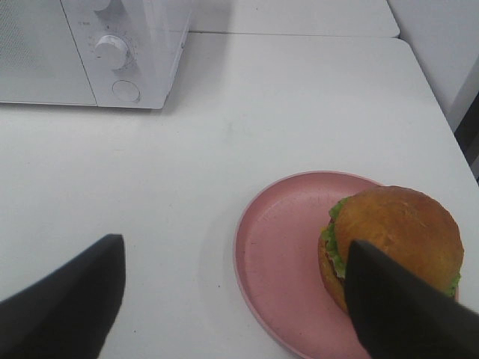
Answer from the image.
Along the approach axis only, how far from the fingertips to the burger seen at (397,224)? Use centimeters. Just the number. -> 15.4
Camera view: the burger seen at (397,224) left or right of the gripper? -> right
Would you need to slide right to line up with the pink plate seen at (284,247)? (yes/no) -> yes
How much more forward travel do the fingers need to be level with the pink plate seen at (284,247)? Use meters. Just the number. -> 0.227
